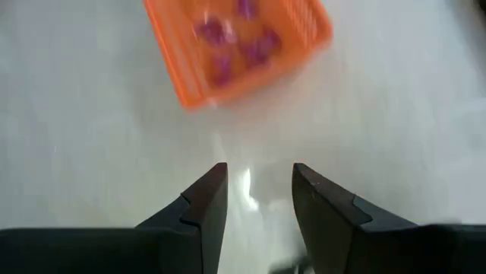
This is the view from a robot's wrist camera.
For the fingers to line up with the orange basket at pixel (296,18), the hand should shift 34 millimeters to the right.
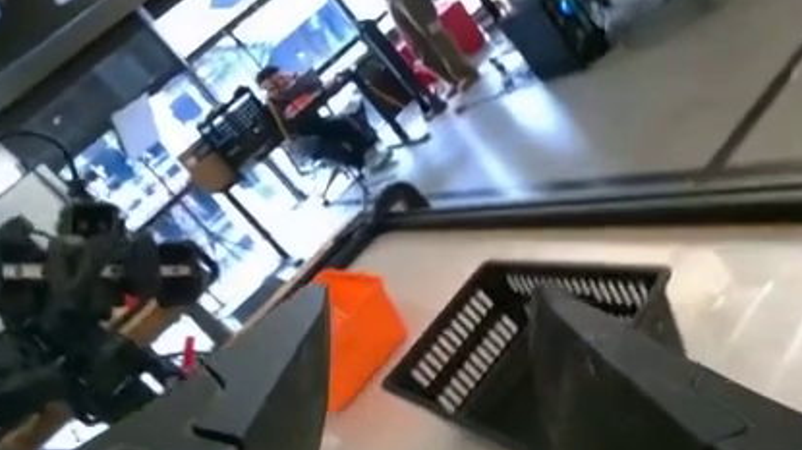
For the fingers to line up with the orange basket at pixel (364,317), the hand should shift 28 millimeters to the left.
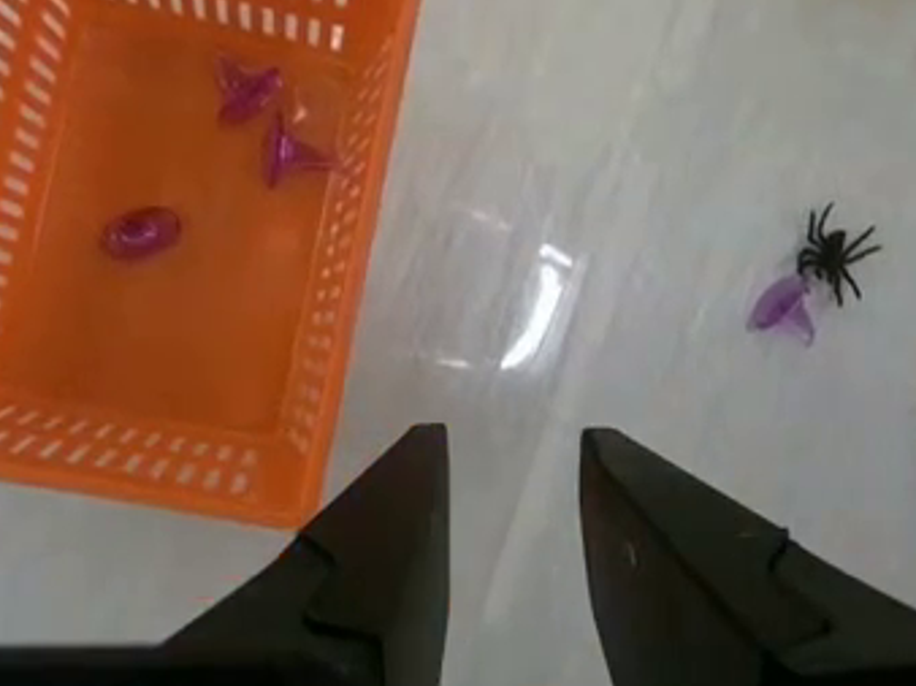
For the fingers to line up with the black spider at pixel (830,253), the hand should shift 124 millimeters to the right.
